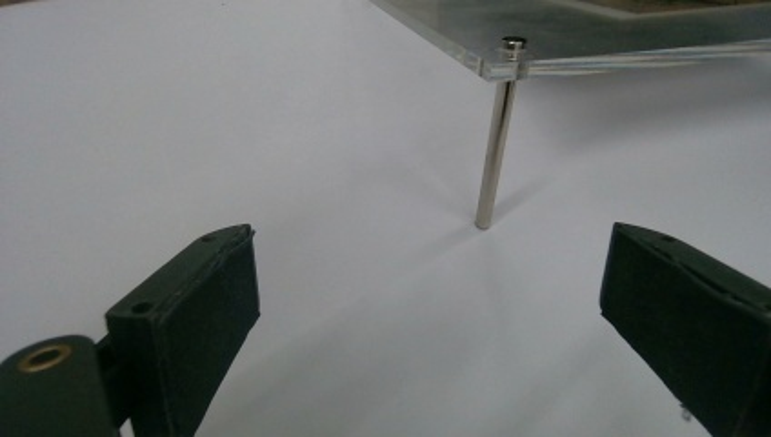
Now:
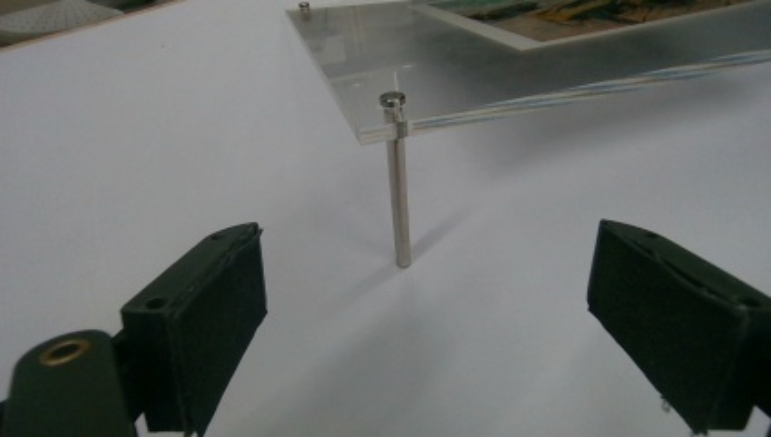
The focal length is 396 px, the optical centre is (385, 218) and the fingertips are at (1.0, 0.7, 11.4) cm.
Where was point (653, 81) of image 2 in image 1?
[754, 51]
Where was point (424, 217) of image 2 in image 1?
[508, 181]
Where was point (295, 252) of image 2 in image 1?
[367, 208]
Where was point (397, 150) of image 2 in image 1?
[507, 95]
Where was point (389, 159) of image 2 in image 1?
[495, 106]
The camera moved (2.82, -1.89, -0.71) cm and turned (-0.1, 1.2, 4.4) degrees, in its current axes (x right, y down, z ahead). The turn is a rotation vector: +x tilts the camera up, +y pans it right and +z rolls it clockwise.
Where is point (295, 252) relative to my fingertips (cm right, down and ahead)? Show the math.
Match in image 1: (367, 208)
Lens distortion: small
With the camera's turn undone = (367, 208) rotated by (0.1, -1.2, -4.4) degrees = (358, 209)
Parallax in x = 358 - 295 = 63 px
Pixels from centre = 358 - 385 = -27 px
Depth = (focal length × move right - pixels from centre × move ahead) / parallax = (396 × 2.82 - (-27) × (-0.71)) / 63 = (1116.72 - 19.17) / 63 = 1097.55 / 63 = 17.4 cm
Right of the camera = (x - centre x) × depth / focal length = (295 - 385) × 17.4 / 396 = -4.0 cm
Down from the camera = (y - centre y) × depth / focal length = (252 - 218) × 17.4 / 396 = 1.5 cm
Offset = (right, down, depth) - fingertips = (-4.0, 1.5, 17.4) - (1.0, 0.7, 11.4) = (-5.0, 0.8, 6.0) cm
Is that point where the fingertips would close? no
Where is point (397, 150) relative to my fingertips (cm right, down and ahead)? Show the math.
Match in image 1: (507, 95)
Lens distortion: small
With the camera's turn undone = (507, 95) rotated by (0.1, -1.2, -4.4) degrees = (488, 86)
Parallax in x = 488 - 397 = 91 px
Pixels from centre = 488 - 385 = 103 px
Depth = (focal length × move right - pixels from centre × move ahead) / parallax = (396 × 2.82 - 103 × (-0.71)) / 91 = (1116.72 - (-73.13)) / 91 = 1189.85 / 91 = 13.1 cm
Right of the camera = (x - centre x) × depth / focal length = (397 - 385) × 13.1 / 396 = 0.4 cm
Down from the camera = (y - centre y) × depth / focal length = (150 - 218) × 13.1 / 396 = -2.2 cm
Offset = (right, down, depth) - fingertips = (0.4, -2.2, 13.1) - (1.0, 0.7, 11.4) = (-0.6, -2.9, 1.7) cm
Is that point where the fingertips would close? no
